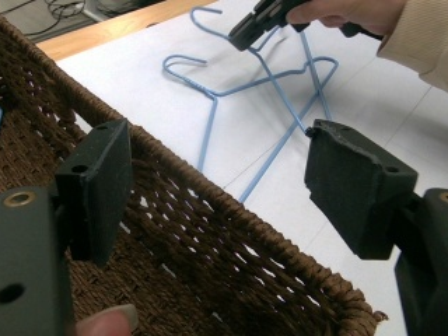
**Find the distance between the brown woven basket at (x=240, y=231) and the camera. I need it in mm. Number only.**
147

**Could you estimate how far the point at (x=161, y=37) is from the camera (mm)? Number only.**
472

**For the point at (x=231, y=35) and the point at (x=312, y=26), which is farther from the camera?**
point at (x=312, y=26)

